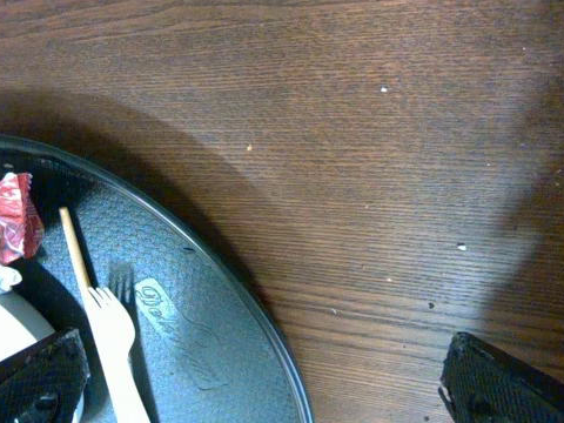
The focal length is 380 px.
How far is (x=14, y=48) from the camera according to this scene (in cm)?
20.0

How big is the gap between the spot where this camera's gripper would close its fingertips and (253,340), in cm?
13.4

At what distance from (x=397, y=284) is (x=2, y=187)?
22.0cm

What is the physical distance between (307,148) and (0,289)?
227mm

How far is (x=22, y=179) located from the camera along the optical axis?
0.205 metres

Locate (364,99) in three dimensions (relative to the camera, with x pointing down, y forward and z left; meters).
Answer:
(-0.048, 0.165, -0.035)

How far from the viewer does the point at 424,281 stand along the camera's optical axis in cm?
18.7

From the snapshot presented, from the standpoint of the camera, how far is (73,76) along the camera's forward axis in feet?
0.644

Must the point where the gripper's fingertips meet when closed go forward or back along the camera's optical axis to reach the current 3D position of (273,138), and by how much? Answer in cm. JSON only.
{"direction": "forward", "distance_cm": 8.6}

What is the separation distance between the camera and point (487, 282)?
0.588 ft

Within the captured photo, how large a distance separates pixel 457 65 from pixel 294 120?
69mm

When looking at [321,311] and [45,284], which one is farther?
[45,284]

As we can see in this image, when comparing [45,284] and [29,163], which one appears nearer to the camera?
[29,163]

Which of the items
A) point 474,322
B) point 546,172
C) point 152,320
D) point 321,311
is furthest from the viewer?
point 152,320

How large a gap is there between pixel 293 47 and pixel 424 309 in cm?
13.9

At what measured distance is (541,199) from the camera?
0.528 ft

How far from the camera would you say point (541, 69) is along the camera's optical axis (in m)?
0.145

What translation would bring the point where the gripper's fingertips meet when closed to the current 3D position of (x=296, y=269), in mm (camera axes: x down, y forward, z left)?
(-4, 108, -12)

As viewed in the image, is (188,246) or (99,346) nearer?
(188,246)

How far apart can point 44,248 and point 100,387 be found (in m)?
0.111

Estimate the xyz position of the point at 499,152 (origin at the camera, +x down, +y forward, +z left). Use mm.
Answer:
(-24, 159, -89)

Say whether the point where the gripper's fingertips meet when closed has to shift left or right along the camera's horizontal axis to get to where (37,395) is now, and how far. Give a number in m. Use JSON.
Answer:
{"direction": "left", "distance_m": 0.045}

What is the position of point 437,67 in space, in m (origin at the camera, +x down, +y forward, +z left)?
(-0.057, 0.153, -0.062)

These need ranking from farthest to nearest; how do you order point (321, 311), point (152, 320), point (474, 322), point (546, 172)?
point (152, 320)
point (321, 311)
point (474, 322)
point (546, 172)

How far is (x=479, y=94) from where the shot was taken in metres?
0.153

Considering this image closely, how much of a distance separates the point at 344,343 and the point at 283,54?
153 millimetres

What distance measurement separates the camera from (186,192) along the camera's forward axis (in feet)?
0.667
